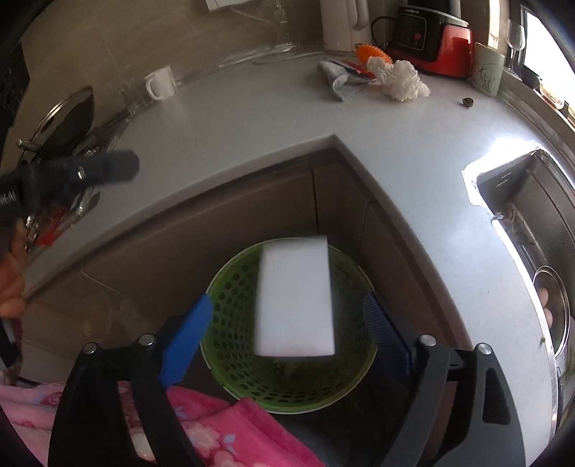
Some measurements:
Cropping away the half of the image without the mug, which half would be kept, left or right?
a: left
b: right
a: left
If I stand where the camera is, which way do I move my hand to go from the white block at (297, 298) to the mug, left or right?
a: left
b: right
a: left
Would the white block at (297, 298) need a longer hook than the mug to pull it in to the camera?
a: no
b: yes
a: no
